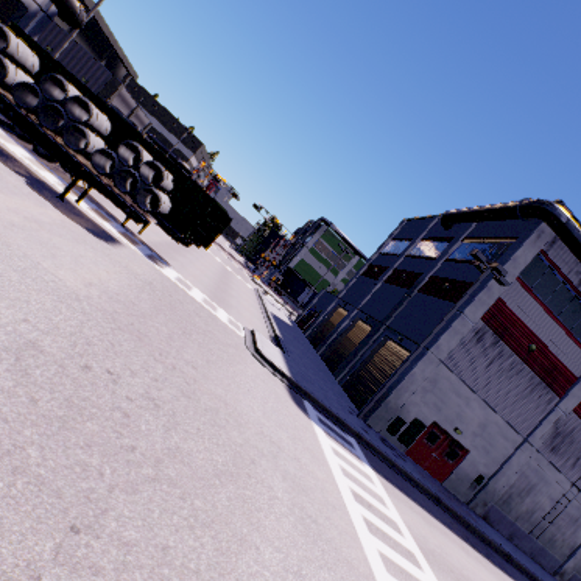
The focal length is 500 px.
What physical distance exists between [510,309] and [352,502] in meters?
17.2

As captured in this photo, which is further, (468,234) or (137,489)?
(468,234)

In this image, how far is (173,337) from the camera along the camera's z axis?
13139mm

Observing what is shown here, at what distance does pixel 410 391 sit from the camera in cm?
2460

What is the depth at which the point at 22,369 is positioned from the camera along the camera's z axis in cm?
649

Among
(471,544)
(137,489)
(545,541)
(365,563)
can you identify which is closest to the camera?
(137,489)

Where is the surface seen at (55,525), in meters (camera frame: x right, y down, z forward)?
(-2.06, 2.10, 4.45)

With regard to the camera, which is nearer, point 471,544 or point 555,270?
point 471,544

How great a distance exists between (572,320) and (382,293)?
15.1 m

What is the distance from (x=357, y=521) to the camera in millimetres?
10524

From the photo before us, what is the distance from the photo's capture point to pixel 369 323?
35.6 metres

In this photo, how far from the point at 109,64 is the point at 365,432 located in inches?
2480

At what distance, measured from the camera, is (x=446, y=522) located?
18.2 metres

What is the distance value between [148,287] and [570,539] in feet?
91.6

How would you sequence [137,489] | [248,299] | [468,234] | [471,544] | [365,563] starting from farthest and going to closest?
[248,299]
[468,234]
[471,544]
[365,563]
[137,489]

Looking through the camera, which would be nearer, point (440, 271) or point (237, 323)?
point (237, 323)

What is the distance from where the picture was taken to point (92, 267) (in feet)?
44.3

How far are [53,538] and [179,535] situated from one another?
1.62 meters

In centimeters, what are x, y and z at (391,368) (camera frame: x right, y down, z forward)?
(594, 458, 2796)

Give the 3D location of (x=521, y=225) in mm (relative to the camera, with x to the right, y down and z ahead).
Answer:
(12756, -3504, 26716)

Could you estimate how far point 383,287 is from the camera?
39.1 metres

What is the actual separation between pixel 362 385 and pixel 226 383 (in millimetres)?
18204

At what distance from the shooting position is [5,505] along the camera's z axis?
429 cm
